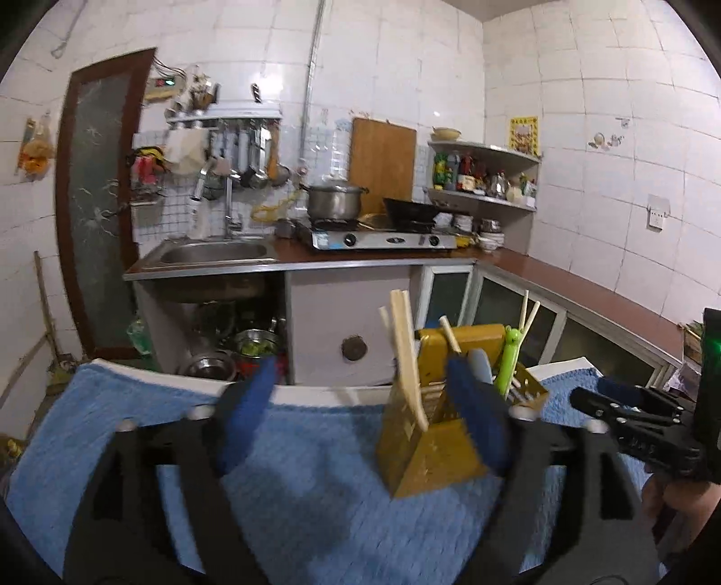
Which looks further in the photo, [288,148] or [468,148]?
[468,148]

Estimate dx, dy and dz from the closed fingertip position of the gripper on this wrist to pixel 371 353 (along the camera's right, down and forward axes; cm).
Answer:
(5.6, 28.8, 120.0)

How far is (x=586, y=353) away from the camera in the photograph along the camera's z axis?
779 mm

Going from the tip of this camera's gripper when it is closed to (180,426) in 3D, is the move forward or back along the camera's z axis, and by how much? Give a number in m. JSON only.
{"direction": "back", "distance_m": 0.061}

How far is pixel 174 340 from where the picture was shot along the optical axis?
3.591ft

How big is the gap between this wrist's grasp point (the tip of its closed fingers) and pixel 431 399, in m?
0.185

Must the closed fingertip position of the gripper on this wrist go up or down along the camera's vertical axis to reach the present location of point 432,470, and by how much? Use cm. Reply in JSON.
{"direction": "down", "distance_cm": 13.7}

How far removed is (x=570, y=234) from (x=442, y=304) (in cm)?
91.3

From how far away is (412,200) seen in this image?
1713mm

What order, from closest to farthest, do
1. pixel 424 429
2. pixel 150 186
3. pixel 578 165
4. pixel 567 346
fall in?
pixel 424 429 < pixel 567 346 < pixel 150 186 < pixel 578 165

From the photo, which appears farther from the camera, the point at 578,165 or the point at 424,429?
the point at 578,165

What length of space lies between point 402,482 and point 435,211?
4.195 feet

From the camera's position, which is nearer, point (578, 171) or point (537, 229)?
point (578, 171)

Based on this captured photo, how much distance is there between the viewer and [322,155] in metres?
1.395

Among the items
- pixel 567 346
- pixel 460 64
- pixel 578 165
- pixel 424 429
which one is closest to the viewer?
pixel 424 429

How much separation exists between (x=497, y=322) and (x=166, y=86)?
6.785ft

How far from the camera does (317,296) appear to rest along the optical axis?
3.572 ft

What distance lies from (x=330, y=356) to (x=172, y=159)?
1.180m

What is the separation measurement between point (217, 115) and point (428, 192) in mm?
1355

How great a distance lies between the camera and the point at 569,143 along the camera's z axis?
113.4cm

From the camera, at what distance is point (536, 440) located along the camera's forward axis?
0.064 m

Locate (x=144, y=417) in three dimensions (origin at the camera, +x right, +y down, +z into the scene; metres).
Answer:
(-0.291, 0.177, 0.260)

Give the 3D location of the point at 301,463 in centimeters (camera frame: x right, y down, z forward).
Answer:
(-6.6, 20.0, 26.3)

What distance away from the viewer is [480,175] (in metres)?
1.589

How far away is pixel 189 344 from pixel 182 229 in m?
0.635

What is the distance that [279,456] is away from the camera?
0.267m

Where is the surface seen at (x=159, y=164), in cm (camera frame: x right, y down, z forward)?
(-97.0, -59.1, 99.1)
